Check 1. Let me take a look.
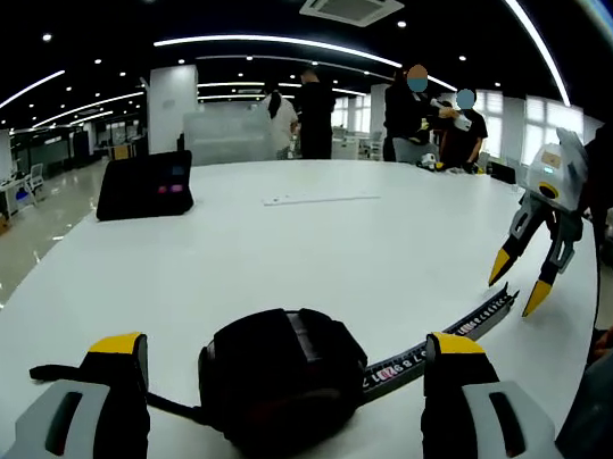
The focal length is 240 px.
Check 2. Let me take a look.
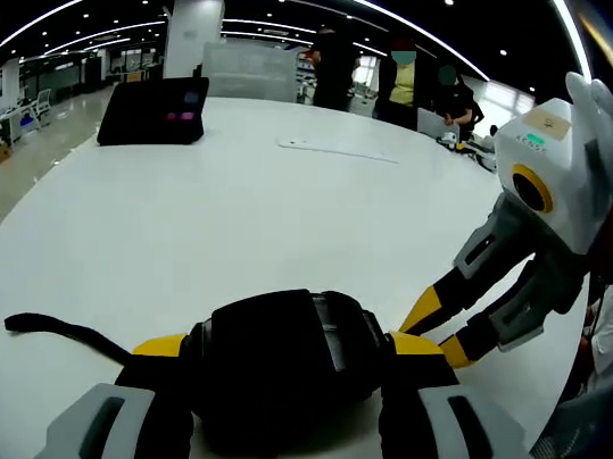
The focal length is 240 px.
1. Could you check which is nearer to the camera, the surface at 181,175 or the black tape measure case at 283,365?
black tape measure case at 283,365
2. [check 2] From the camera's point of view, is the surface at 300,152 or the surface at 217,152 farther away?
surface at 300,152
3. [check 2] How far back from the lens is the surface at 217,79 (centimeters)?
86.0
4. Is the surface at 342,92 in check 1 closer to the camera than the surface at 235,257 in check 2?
No
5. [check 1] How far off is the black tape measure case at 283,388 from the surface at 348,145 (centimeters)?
383.7
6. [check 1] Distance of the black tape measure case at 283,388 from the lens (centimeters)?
7.5
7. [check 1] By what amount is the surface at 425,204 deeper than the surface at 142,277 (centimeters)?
34.0
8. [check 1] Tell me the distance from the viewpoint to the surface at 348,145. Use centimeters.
358.8
